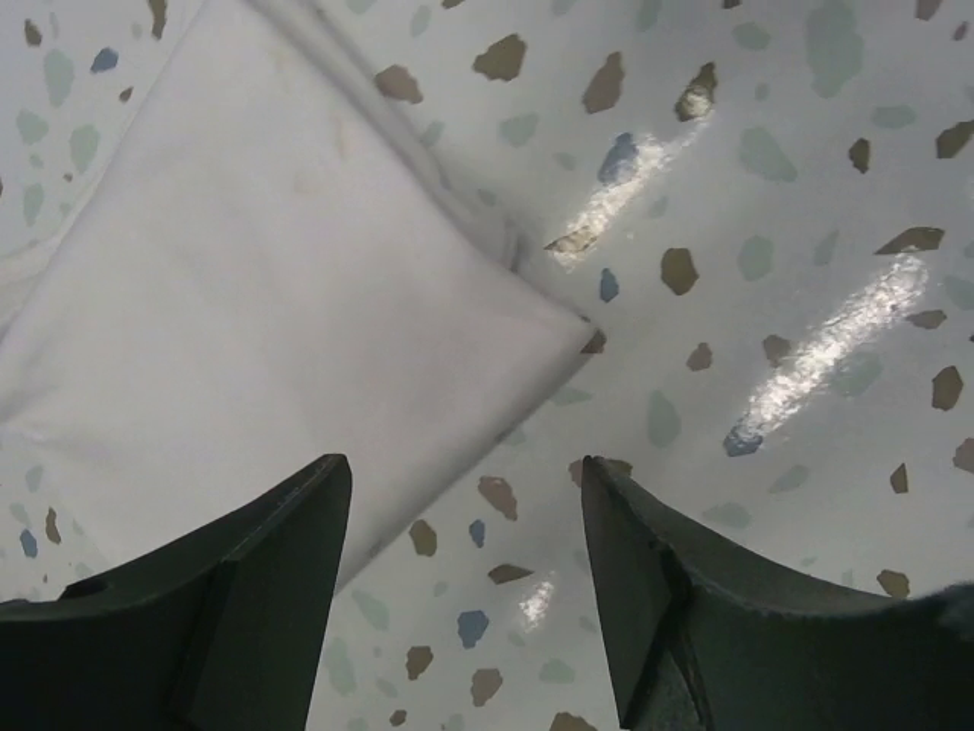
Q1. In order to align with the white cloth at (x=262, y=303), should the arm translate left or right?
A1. Left.

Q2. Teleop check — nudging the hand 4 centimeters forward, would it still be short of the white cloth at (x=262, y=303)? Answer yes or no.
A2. Yes.

